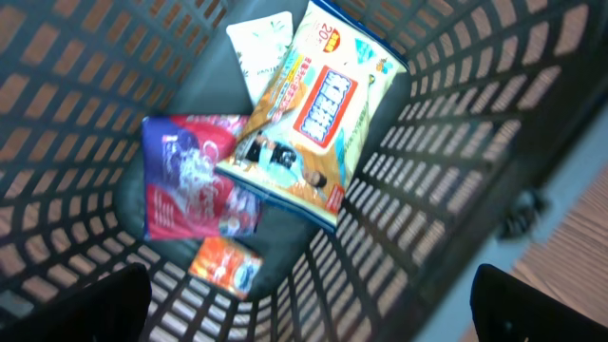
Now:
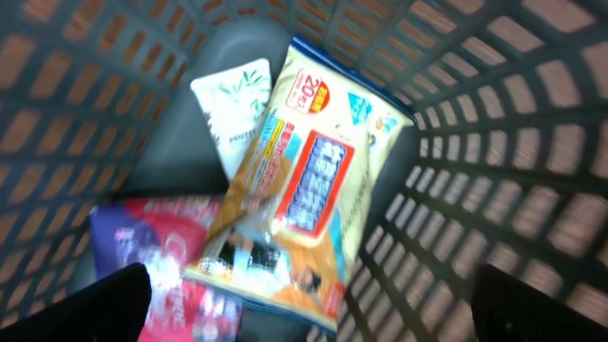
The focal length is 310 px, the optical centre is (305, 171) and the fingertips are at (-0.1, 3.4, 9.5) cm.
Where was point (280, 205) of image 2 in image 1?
[298, 118]
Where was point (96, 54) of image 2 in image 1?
out of view
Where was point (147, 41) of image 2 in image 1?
out of view
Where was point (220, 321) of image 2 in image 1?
[242, 215]
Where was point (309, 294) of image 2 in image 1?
[316, 191]
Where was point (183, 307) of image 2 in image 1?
[213, 201]
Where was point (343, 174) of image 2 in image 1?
[348, 101]
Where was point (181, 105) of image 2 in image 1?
[218, 45]
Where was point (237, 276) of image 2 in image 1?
[260, 170]
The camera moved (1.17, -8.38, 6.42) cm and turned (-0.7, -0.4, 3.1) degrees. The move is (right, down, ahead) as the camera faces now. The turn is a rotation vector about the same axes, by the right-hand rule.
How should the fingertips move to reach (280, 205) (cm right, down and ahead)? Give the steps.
Match in image 1: (298, 118)
Lens distortion: small
Corrected for the turn = (298, 118) rotated by (0.7, 0.4, -3.1) degrees = (297, 115)
Shift in y = 115 - 205 = -90 px
Pixels from centre = 115 - 171 = -56 px
Depth = (focal length * move down - pixels from centre * move ahead) / shift = (310 * (-8.38) - (-56) * 6.42) / (-90) = (-2597.8 - (-359.52)) / (-90) = -2238.28 / (-90) = 24.9 cm
Right of the camera = (x - centre x) * depth / focal length = (280 - 305) * 24.9 / 310 = -2.0 cm
Down from the camera = (y - centre y) * depth / focal length = (205 - 171) * 24.9 / 310 = 2.7 cm
Offset = (right, down, depth) - fingertips = (-2.0, 2.7, 24.9) - (-0.1, 3.4, 9.5) = (-1.9, -0.7, 15.4) cm
Would the fingertips close on that exact spot? no
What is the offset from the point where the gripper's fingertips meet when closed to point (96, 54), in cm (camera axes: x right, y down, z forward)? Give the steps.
Match in image 1: out of view, so can't triangulate
Depth ~ 16.7 cm
Right of the camera ~ -11.4 cm
Down from the camera ~ -6.4 cm
Offset = (right, down, depth) - fingertips = (-11.4, -6.4, 16.7) - (-0.1, 3.4, 9.5) = (-11.3, -9.8, 7.2) cm
Would the fingertips close on that exact spot? no
